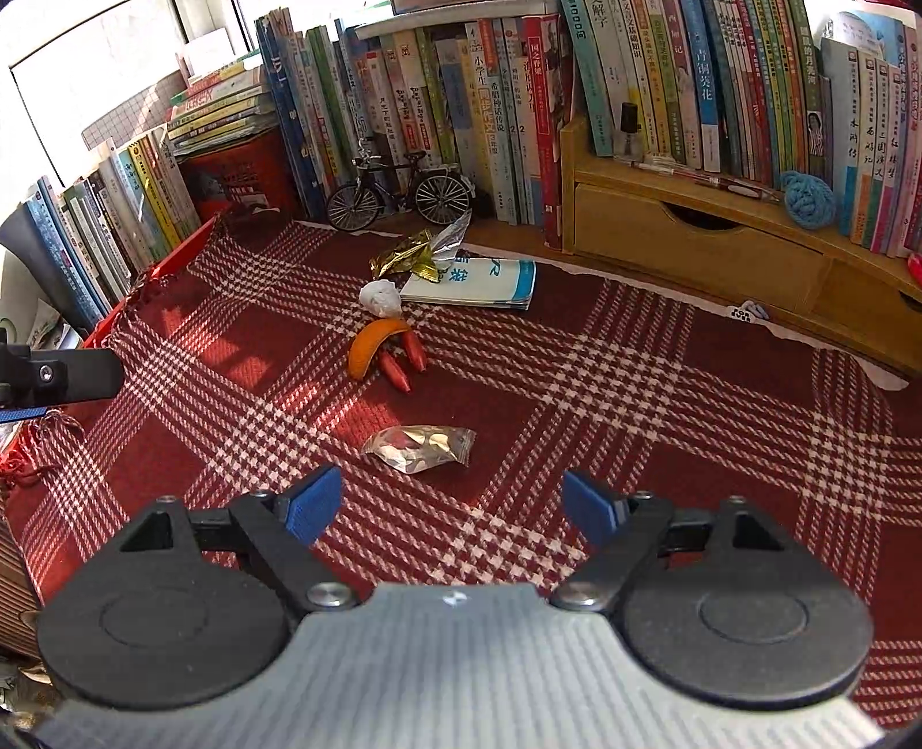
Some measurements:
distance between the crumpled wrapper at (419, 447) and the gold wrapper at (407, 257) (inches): 8
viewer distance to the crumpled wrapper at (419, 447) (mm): 271
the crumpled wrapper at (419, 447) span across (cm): 3
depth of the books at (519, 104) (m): 0.35
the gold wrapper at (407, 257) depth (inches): 16
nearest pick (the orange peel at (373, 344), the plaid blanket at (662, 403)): plaid blanket
